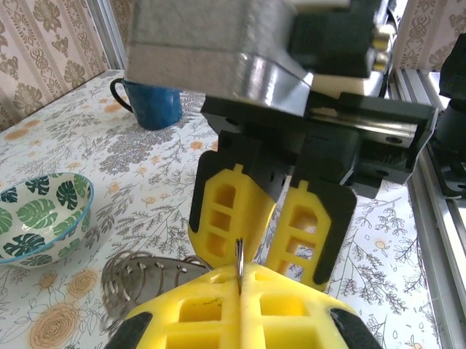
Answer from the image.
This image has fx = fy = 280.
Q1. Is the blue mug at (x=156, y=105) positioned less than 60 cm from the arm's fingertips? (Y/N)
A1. Y

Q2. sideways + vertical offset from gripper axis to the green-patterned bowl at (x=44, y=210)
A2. Left: 22.9 cm; down: 11.2 cm

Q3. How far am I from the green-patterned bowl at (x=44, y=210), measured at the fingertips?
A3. Approx. 33.1 cm

